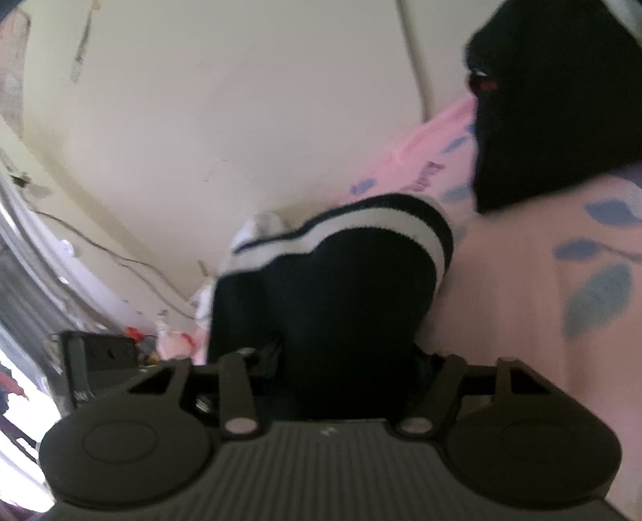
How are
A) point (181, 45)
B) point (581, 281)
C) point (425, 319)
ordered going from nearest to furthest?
point (581, 281) < point (425, 319) < point (181, 45)

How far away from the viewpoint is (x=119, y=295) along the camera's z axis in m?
0.82

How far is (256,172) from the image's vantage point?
1.742ft

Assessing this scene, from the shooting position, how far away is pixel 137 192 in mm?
651

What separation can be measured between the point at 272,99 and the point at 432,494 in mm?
502

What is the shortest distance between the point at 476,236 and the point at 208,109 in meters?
0.49

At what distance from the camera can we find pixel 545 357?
99 millimetres

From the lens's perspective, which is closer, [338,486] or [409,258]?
[338,486]

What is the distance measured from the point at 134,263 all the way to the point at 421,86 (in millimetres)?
1002

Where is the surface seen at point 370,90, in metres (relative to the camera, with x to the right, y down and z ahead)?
(0.058, -0.252, 0.376)

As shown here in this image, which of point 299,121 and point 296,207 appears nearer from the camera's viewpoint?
point 299,121

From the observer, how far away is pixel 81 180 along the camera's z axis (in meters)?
0.67

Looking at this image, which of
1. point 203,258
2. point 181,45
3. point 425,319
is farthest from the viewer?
point 203,258

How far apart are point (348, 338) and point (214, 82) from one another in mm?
500

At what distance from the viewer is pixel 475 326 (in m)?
0.14

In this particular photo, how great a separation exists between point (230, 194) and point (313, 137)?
231mm

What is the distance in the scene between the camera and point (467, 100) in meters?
0.33

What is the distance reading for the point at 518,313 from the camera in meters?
0.12

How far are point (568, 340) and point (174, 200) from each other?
0.75m

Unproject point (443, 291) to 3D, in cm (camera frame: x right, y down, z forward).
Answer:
(7.2, 1.8, 18.1)

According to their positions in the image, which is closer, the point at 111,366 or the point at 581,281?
the point at 581,281

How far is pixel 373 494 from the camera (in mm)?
37

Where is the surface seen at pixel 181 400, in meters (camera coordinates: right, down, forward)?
(-0.037, 0.034, 0.061)
